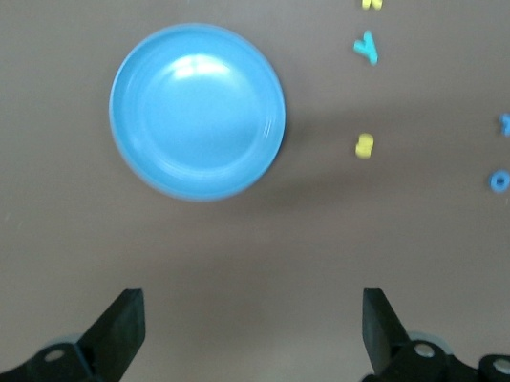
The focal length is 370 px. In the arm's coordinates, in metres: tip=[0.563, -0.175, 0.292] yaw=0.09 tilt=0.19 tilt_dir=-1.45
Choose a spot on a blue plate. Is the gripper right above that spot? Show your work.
Blue plate: at (198, 111)
Where the gripper would land: (267, 143)
Gap right in the picture ≈ -0.081 m
Gap up in the picture ≈ 0.038 m
Picture right, in the arm's axes = (cos(yaw), sin(yaw)) = (cos(0.09), sin(0.09)) = (0.996, 0.090)
Picture up, in the arm's axes = (-sin(yaw), cos(yaw)) = (-0.090, 0.996)
Move = gap right × picture right + gap up × picture up = -0.081 × (0.996, 0.090) + 0.038 × (-0.090, 0.996) = (-0.084, 0.031) m
Goal = tip + move = (0.563, -0.175) + (-0.084, 0.031) = (0.479, -0.144) m
Distance to move = √((-0.084)² + 0.031²) = 0.090 m
Lined up (within 0.02 m)? 0.090 ≥ 0.02, so no
